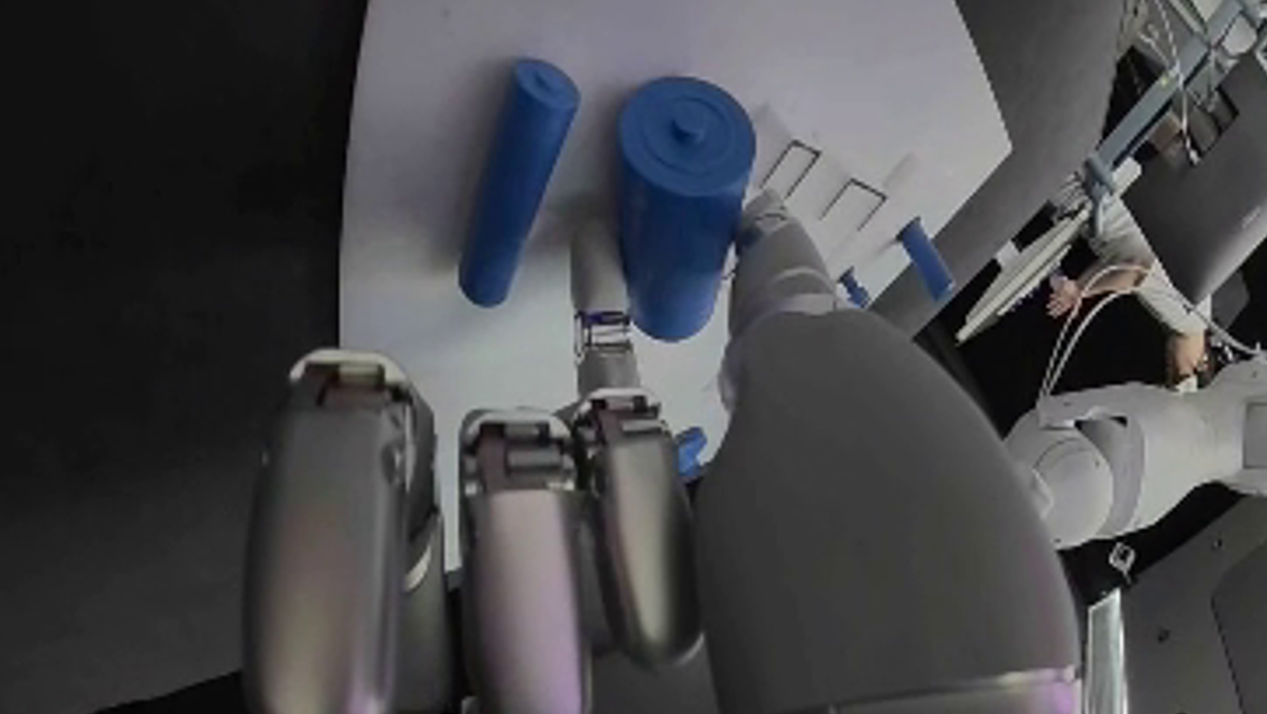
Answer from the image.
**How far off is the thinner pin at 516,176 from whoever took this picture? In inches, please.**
3.5 in

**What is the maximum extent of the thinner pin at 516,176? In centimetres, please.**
5.1 cm

